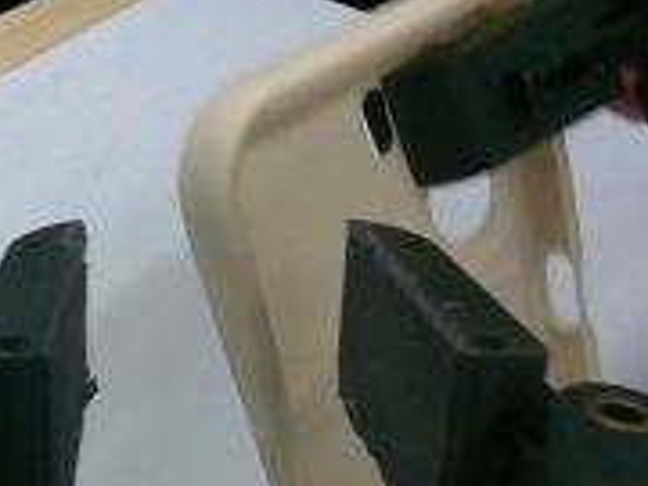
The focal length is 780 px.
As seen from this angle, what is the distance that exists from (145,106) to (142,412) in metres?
0.211

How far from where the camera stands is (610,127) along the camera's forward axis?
471mm

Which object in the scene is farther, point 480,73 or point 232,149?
point 480,73

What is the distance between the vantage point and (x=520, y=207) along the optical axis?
0.188 meters

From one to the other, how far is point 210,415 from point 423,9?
197 mm

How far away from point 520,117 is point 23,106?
1.174 feet

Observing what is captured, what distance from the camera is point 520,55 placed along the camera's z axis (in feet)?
0.466

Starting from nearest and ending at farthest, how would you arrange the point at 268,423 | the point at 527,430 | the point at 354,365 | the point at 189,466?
the point at 527,430, the point at 354,365, the point at 268,423, the point at 189,466

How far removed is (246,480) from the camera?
0.281 m

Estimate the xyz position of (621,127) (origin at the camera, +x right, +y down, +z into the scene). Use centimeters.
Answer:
(15.9, -6.4, 47.2)

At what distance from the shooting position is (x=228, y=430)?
295 millimetres

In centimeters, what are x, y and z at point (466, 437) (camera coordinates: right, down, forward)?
(1.2, 1.7, 7.2)

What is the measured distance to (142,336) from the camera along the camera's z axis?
0.321 metres

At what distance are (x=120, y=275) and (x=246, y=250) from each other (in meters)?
0.247

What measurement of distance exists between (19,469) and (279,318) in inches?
2.42

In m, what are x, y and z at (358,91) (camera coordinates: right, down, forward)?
(0.005, -0.026, 0.137)

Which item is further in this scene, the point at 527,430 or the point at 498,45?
the point at 498,45

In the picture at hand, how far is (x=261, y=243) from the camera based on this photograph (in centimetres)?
12.2

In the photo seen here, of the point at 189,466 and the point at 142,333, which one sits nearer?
the point at 189,466

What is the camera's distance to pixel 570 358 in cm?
20.3

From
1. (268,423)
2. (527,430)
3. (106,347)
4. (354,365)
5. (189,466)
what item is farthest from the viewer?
(106,347)

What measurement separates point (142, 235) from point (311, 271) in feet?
0.816

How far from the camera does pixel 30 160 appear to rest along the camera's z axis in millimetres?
397
